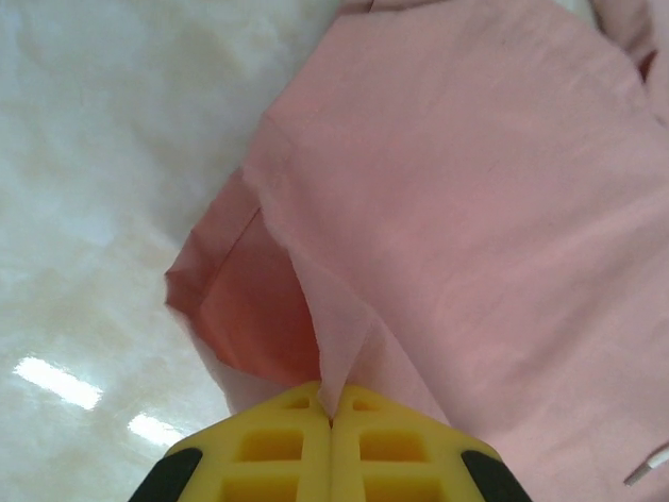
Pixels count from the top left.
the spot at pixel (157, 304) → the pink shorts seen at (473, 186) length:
6.6 inches
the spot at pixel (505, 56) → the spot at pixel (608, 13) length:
3.2 inches
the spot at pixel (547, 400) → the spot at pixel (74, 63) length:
11.6 inches
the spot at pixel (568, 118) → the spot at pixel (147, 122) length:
8.9 inches
